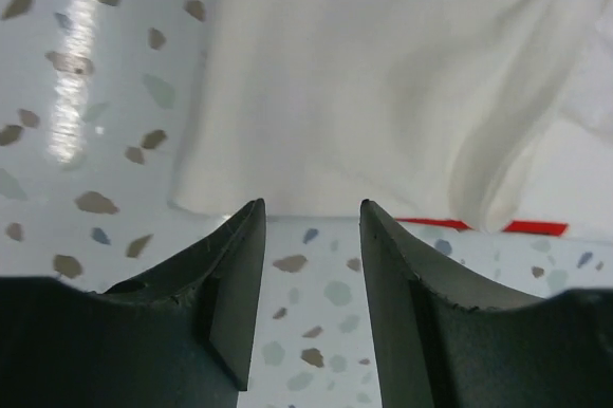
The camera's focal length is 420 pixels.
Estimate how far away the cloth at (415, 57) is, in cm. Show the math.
Actual span ≈ 19.3 cm
Endpoints: (211, 45), (574, 67)
Span in the image = √((574 − 211)² + (67 − 45)²) = 364 px
Distance from the camera = focal length × actual span / span in the image = 420 × 19.3 / 364 = 22.3 cm
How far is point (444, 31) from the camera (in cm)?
24.2
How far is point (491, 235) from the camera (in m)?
0.289
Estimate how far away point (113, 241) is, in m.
0.227
